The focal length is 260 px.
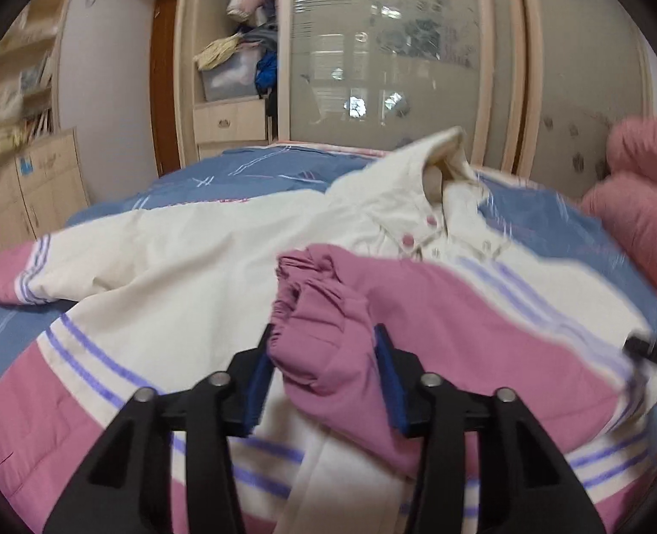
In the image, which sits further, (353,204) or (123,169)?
(123,169)

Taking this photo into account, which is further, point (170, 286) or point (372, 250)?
point (372, 250)

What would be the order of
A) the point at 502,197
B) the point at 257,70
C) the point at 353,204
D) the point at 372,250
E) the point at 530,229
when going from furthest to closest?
the point at 257,70, the point at 502,197, the point at 530,229, the point at 353,204, the point at 372,250

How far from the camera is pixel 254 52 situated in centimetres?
85.1

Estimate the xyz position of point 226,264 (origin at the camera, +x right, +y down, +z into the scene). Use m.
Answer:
(-0.094, -0.002, 0.231)

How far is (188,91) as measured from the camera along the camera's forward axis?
980mm

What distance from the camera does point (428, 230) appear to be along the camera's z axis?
0.309 m

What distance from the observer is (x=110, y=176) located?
136.6 centimetres

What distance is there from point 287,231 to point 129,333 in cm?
18.1

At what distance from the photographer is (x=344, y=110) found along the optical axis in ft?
2.896

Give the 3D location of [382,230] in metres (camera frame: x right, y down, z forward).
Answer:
(0.064, -0.043, 0.304)

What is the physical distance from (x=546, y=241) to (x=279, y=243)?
498 millimetres

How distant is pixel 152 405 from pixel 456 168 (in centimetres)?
57.1

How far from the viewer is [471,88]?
691 millimetres

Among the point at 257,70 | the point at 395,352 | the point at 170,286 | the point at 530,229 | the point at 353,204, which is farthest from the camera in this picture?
the point at 257,70

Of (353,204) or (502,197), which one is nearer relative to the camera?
(353,204)

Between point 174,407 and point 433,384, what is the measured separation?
83 mm

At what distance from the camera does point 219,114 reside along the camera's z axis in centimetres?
104.5

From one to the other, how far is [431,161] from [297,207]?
0.300 metres

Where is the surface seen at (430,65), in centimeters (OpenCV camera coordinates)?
(37.4, -72.7, 69.2)

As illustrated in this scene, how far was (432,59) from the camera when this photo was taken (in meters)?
0.674

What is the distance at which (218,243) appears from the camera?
238mm

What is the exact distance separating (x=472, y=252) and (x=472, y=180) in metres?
0.267
